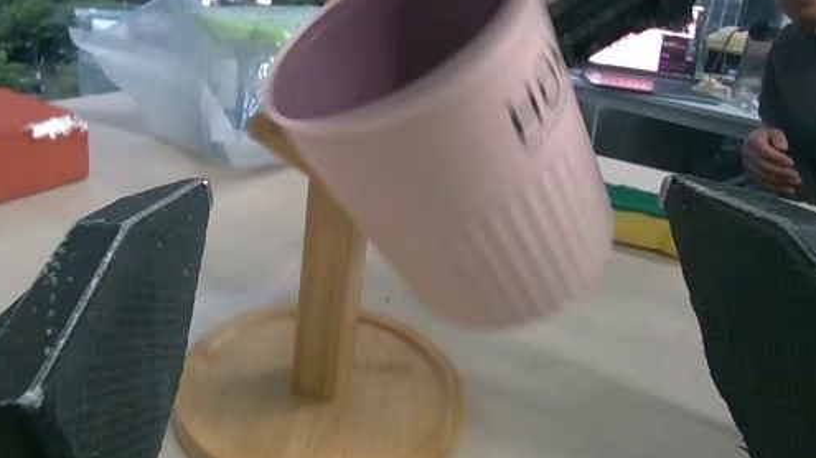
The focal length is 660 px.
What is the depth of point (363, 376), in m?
0.288
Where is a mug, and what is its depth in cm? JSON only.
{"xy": [424, 99], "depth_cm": 15.4}
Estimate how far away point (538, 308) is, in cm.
20.1
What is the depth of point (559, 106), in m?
0.178
